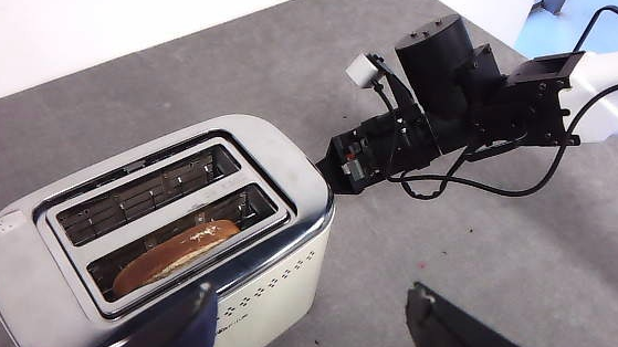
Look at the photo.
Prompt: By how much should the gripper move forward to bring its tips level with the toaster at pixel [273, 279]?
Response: The toaster at pixel [273, 279] is 0.24 m ahead.

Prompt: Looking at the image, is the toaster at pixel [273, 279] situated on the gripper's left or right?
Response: Left for the toaster at pixel [273, 279].

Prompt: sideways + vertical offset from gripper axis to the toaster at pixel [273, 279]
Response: Shift 0.03 m left and 0.12 m down.

